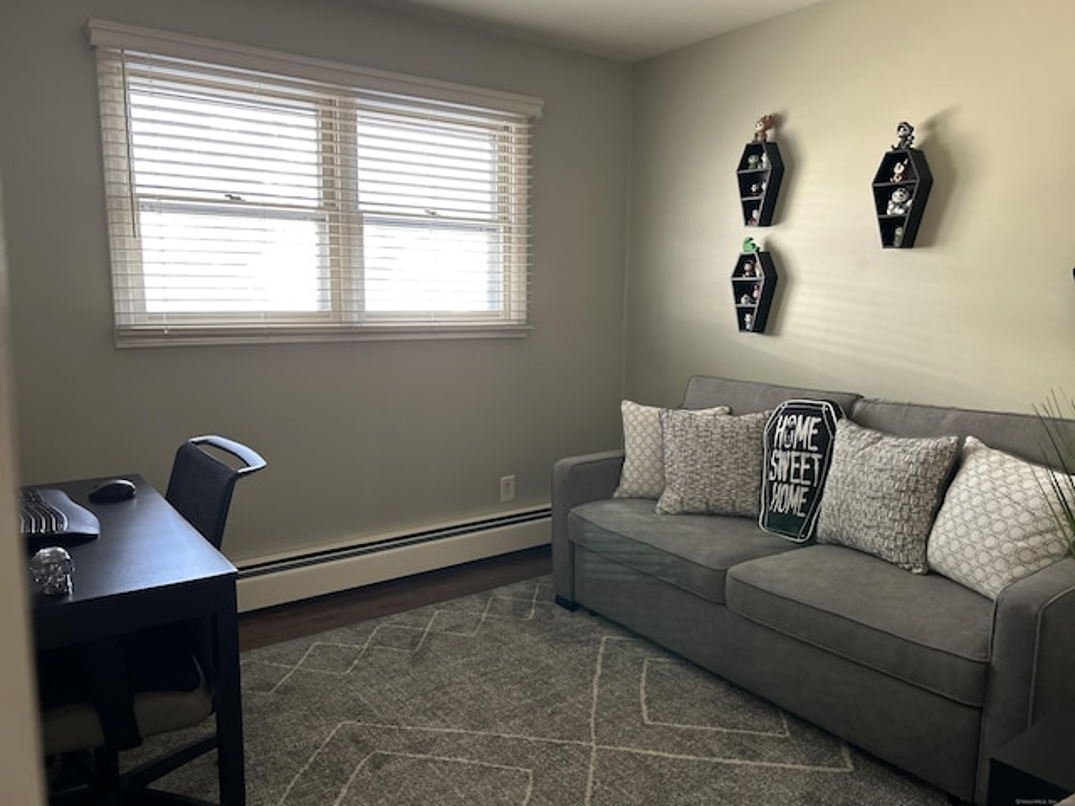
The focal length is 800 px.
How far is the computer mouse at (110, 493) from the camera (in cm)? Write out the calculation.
Edges: (89, 496), (136, 490)
Actual size ≈ 12.9 cm
Apparent size = √((136 − 89)² + (496 − 490)²) = 47 px
Depth = focal length × actual size / apparent size = 800 × 12.9 / 47 = 219.6 cm
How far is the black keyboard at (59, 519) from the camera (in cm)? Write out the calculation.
Edges: (19, 521), (99, 521)
Actual size ≈ 18.0 cm
Apparent size = 99 − 19 = 80 px
Depth = focal length × actual size / apparent size = 800 × 18.0 / 80 = 180.0 cm
